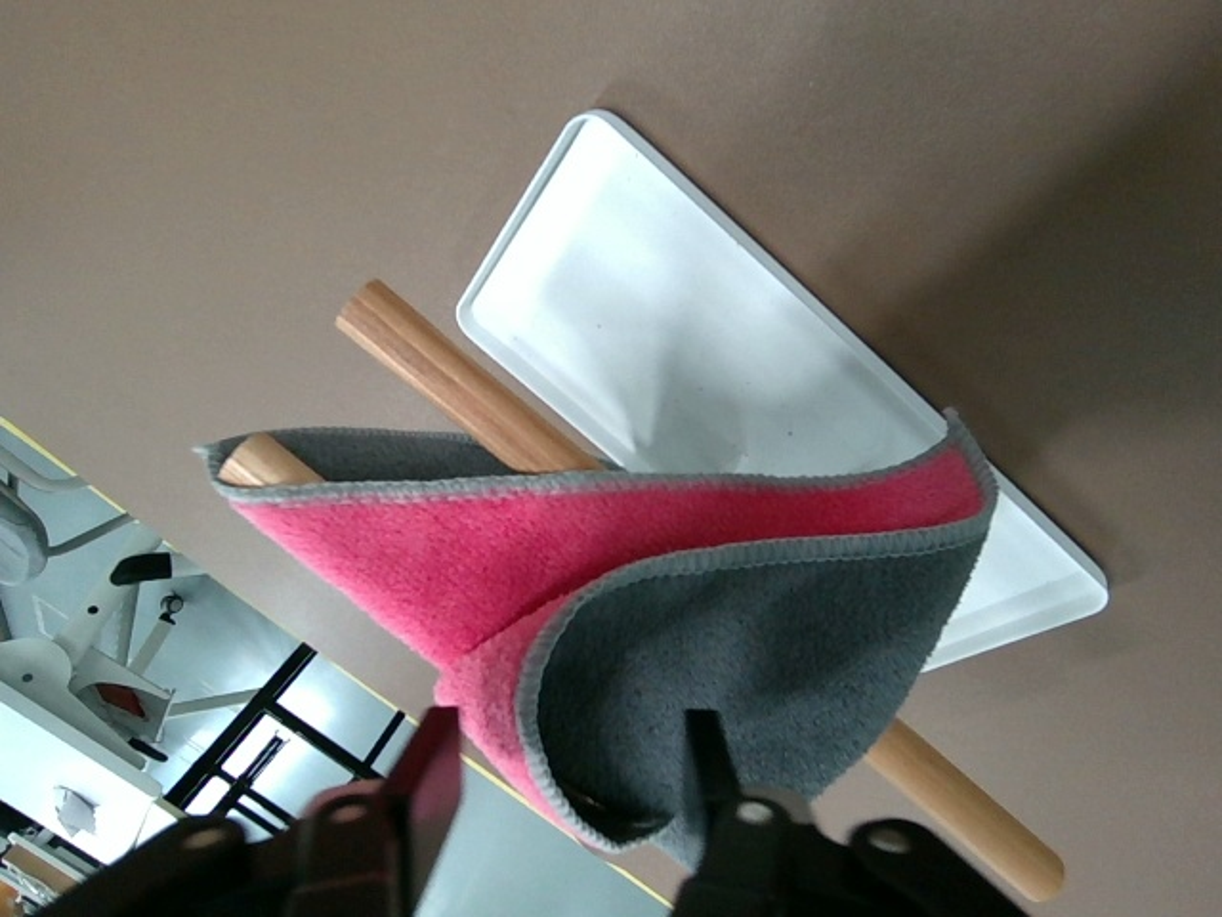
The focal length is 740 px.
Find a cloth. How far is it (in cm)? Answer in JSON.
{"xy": [583, 606], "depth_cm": 15.6}
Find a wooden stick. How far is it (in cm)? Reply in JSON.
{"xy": [375, 319], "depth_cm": 16.7}
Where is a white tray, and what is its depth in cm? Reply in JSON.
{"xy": [617, 295], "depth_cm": 25.7}
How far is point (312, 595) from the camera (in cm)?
49.7
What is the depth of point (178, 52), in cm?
27.0
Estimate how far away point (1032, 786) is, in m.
0.334
